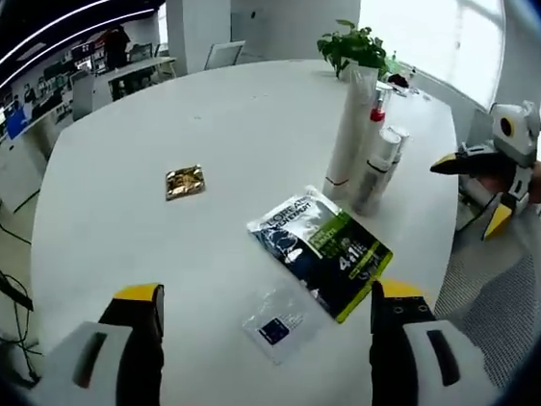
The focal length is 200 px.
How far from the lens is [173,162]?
1.113ft

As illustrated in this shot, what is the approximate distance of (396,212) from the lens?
0.917 ft

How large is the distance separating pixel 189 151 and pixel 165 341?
32.6 cm

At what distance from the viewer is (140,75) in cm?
215.4

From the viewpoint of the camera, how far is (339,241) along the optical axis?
0.786 ft

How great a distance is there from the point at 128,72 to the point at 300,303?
2538 mm

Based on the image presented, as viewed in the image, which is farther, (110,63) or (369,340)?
(110,63)

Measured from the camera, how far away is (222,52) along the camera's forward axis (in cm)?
96.6

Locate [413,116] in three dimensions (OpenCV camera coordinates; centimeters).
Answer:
(58.1, -33.4, 61.4)

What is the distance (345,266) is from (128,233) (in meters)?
0.287

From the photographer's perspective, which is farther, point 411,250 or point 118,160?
point 118,160

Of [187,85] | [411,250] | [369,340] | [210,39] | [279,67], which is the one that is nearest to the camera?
[369,340]

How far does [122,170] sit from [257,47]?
3.325 meters

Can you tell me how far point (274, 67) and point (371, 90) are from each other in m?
0.983

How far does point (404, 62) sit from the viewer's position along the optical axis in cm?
146.5

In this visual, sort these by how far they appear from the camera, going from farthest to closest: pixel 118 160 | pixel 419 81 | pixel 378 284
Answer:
pixel 419 81 → pixel 118 160 → pixel 378 284

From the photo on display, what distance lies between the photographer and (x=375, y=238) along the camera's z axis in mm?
246

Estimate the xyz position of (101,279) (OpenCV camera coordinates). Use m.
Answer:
(-0.215, 0.103, 0.180)

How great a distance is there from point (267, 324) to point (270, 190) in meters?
0.187

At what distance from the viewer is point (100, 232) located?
22.6cm

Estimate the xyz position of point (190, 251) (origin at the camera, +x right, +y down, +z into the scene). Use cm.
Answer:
(-9.6, 5.9, 22.6)

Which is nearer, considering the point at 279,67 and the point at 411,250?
the point at 411,250

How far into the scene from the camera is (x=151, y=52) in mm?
2369
